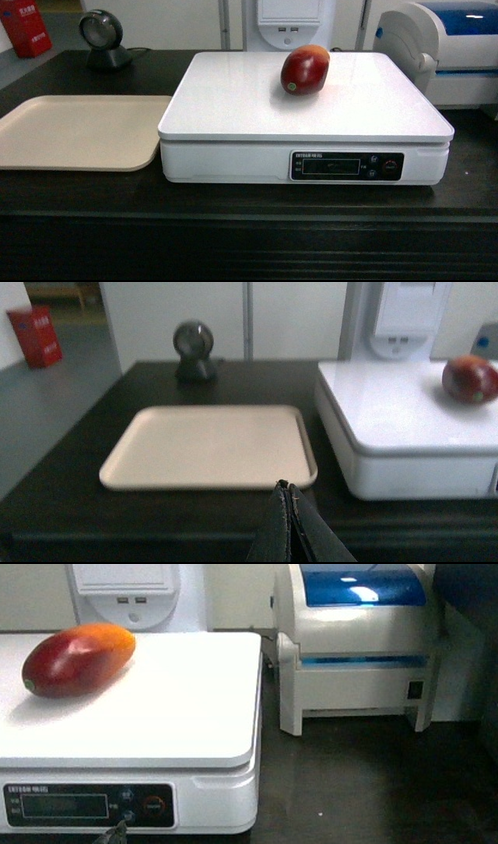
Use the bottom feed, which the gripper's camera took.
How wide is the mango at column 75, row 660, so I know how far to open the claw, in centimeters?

6 cm

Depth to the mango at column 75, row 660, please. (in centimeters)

42 cm

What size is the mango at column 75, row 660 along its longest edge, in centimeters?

11 cm

